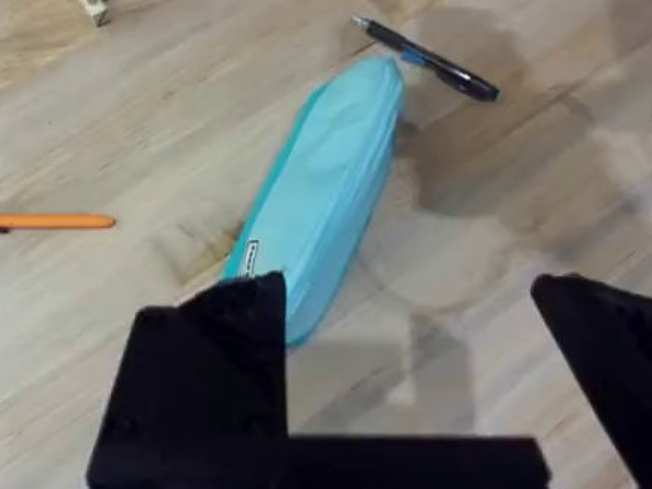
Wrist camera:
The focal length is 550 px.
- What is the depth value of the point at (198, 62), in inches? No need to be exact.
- About 18 in
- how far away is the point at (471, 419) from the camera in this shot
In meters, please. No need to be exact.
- About 0.42 m
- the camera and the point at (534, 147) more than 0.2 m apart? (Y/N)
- Y
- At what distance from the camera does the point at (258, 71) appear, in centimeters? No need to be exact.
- About 47 cm
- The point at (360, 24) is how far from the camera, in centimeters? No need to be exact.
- About 49 cm
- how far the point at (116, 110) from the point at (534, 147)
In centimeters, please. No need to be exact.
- About 36 cm
